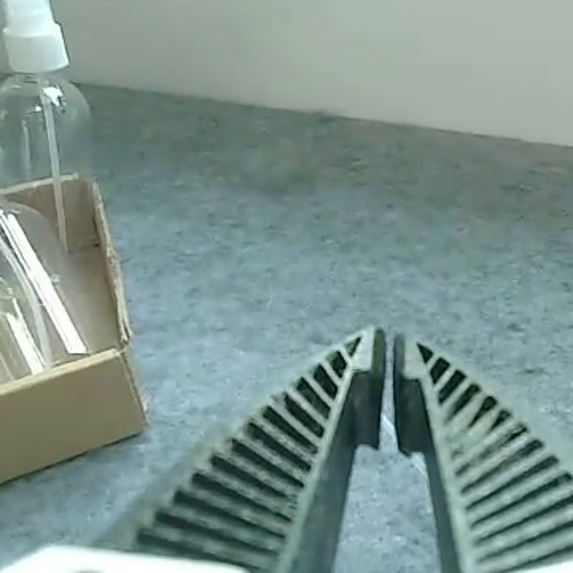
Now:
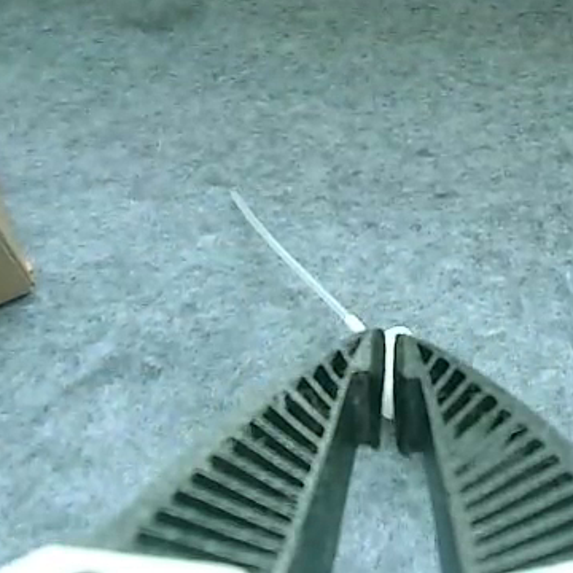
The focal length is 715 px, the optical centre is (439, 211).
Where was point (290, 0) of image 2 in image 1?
[394, 174]
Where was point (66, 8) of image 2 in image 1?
[197, 169]
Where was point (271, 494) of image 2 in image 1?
on the gripper
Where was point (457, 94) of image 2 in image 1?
[546, 273]
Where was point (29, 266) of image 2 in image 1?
[145, 406]
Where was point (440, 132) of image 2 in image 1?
[529, 309]
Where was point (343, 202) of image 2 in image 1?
hidden
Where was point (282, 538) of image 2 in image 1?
on the gripper
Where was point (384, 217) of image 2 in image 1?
hidden
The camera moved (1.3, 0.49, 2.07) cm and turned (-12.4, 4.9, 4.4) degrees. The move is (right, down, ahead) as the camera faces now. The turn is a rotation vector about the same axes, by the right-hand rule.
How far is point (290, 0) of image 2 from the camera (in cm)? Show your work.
Same point in image 1: (394, 174)
Lens distortion: small
Corrected for the turn = (394, 174) rotated by (12.4, -4.9, -4.4) degrees = (320, 20)
Shift in x = 320 - 290 = 30 px
Pixels from centre = 320 - 439 = -119 px
Depth = (focal length × move right - pixels from centre × move ahead) / shift = (715 × 1.3 - (-119) × 2.07) / 30 = (929.5 - (-246.33)) / 30 = 1175.83 / 30 = 39.2 cm
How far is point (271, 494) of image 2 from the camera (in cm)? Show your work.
Same point in image 1: it moves with the camera, so can't triangulate
Estimated depth ≈ 8.9 cm
